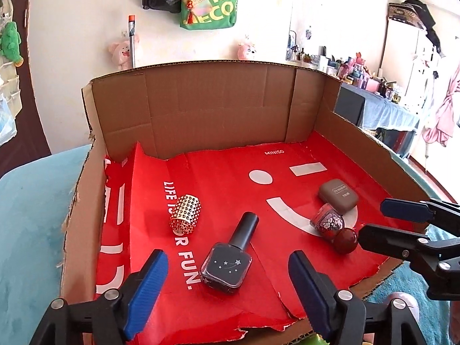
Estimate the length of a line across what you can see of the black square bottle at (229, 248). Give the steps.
Physical size ≈ 3.0 cm
Opposite edges: (217, 242), (251, 259)
Size in the image = sqrt((251 - 217)^2 + (259 - 242)^2) = 38 px
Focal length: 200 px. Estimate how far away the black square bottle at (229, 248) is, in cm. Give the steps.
Distance = focal length * physical size / size in the image = 200 * 3.0 / 38 = 15.8 cm
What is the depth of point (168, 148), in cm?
27.2
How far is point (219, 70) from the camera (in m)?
0.22
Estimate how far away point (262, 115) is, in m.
0.29
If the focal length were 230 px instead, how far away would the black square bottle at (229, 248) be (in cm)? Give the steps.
Distance = focal length * physical size / size in the image = 230 * 3.0 / 38 = 18.2 cm
